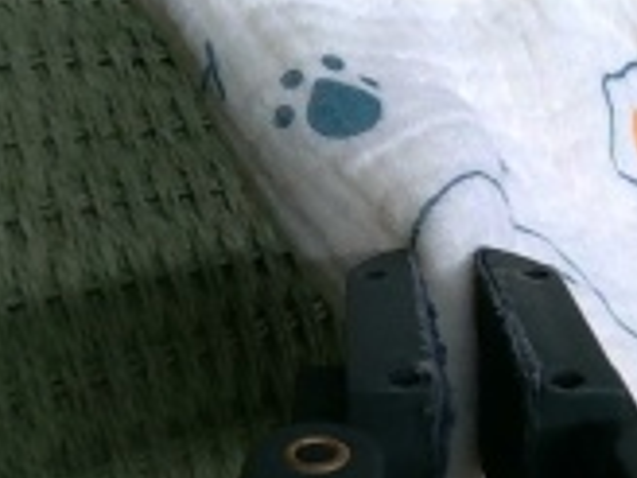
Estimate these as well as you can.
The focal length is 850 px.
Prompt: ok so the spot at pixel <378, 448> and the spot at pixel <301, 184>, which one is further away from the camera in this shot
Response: The spot at pixel <301, 184>

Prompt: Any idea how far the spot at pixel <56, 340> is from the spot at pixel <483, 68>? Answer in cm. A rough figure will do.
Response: 14 centimeters

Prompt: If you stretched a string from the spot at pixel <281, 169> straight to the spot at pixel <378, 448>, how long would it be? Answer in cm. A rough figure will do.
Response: 6 centimeters

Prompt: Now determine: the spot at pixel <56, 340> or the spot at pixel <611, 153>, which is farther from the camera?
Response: The spot at pixel <56, 340>

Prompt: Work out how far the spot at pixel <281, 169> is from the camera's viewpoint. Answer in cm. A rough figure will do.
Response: 13 centimeters

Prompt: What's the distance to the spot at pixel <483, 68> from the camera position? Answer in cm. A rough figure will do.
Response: 16 centimeters

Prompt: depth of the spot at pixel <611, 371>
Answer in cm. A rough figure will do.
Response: 8 centimeters

